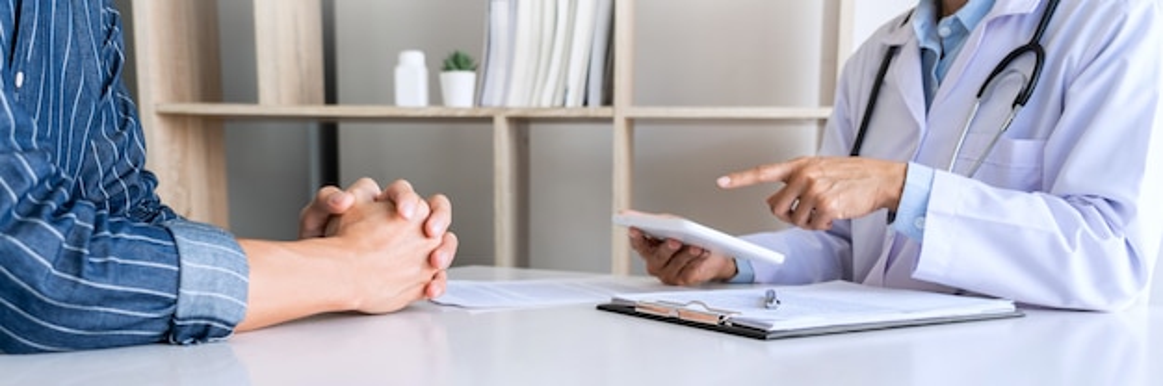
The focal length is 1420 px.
<question>Give the 3D distance separating the clipboard at column 809, row 323 and the shelf at column 491, row 114. Measure in cm. No need to be exact.</question>
<answer>81</answer>
<question>Measure how far the digital tablet at column 695, row 236 and the spot at pixel column 36, row 212 are from each other. Measure in cm. No need to be exact.</question>
<answer>52</answer>
<question>Say the depth of the shelf at column 491, row 114. Measure in cm. No need to be exact.</question>
<answer>174</answer>
<question>Estimate depth: the clipboard. Measure in cm. No need to be exact.</question>
<answer>101</answer>
<question>Given the spot at pixel column 36, row 212 and the digital tablet, return the one farther from the camera.</question>
<answer>digital tablet</answer>
